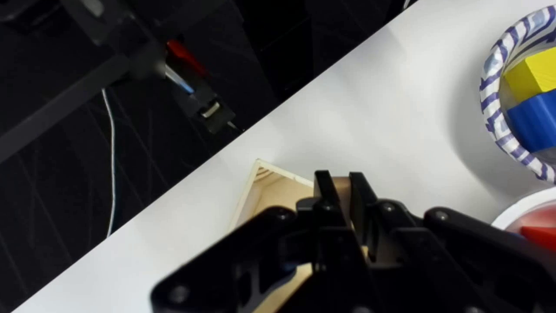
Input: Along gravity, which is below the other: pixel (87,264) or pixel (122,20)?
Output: pixel (87,264)
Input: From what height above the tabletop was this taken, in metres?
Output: about 0.290 m
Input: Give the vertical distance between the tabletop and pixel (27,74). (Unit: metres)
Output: about 0.147 m
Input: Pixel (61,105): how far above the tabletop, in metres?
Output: about 0.143 m
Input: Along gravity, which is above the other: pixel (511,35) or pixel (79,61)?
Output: pixel (79,61)
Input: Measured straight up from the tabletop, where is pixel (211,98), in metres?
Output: about 0.101 m
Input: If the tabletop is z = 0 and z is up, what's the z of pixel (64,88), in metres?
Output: about 0.148 m
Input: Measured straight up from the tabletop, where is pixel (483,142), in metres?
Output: about 0.000 m
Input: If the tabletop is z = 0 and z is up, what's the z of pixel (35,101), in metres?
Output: about 0.148 m
